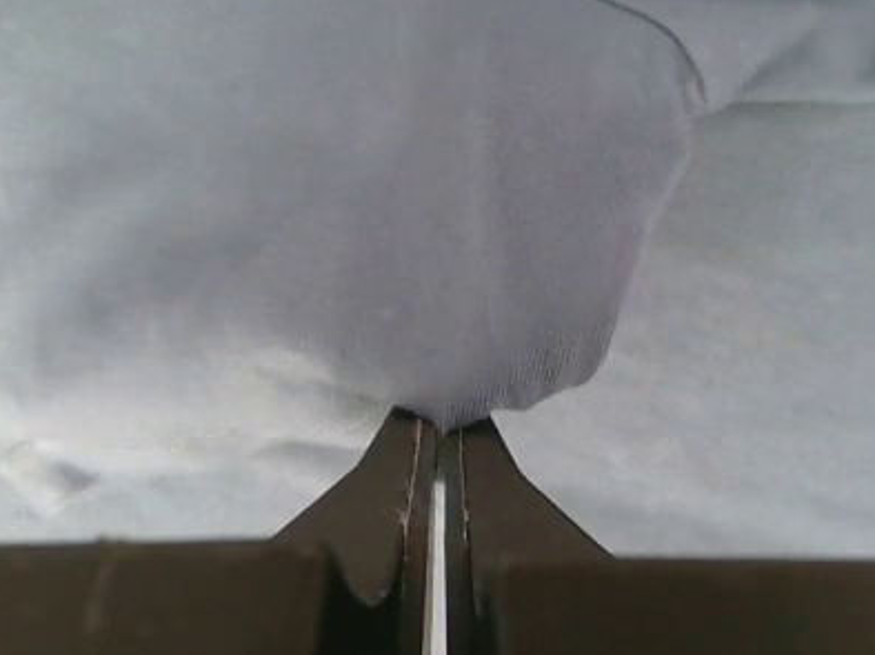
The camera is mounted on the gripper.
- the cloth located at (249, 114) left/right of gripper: left
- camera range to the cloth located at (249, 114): 186 mm
